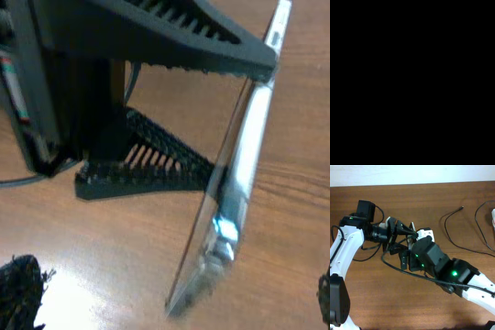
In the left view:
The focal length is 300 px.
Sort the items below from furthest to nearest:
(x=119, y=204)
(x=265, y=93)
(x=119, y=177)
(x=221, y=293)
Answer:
1. (x=119, y=204)
2. (x=221, y=293)
3. (x=119, y=177)
4. (x=265, y=93)

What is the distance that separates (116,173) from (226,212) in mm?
98

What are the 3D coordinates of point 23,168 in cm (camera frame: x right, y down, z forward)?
(-23.4, 0.5, 50.9)

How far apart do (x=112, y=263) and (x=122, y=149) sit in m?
0.248

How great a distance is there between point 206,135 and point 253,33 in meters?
0.158

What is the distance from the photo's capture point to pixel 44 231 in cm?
44.6

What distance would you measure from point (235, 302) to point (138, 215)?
0.510 feet

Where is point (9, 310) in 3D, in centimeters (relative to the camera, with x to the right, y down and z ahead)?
(-4.2, 3.9, 8.3)

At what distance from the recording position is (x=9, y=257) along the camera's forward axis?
45.8 centimetres

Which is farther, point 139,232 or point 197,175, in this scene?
point 139,232

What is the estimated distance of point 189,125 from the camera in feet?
1.296

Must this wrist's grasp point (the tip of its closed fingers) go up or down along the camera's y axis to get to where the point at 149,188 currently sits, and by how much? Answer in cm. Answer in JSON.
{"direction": "up", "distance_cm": 2.2}

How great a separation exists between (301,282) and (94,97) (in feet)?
0.848

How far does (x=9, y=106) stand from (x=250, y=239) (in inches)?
10.46

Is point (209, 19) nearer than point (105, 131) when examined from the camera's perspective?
Yes

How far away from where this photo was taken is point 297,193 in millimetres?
310

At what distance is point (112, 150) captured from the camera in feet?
0.574

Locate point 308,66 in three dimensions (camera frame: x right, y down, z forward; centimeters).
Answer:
(17.5, -12.0, 34.9)

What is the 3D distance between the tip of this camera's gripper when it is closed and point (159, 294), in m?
0.271

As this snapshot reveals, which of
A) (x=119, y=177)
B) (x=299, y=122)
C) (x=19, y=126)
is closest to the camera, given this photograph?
(x=19, y=126)

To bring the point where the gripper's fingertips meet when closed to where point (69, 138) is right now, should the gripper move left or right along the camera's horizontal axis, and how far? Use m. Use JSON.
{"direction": "left", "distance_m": 0.050}

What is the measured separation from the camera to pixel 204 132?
382mm

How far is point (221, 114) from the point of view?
14.94 inches

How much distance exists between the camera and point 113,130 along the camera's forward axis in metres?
0.183

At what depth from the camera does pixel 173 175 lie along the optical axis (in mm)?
166

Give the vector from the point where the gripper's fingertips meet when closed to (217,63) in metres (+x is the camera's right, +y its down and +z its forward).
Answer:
(0.013, -0.070, 0.009)

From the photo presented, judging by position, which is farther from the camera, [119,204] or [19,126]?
[119,204]
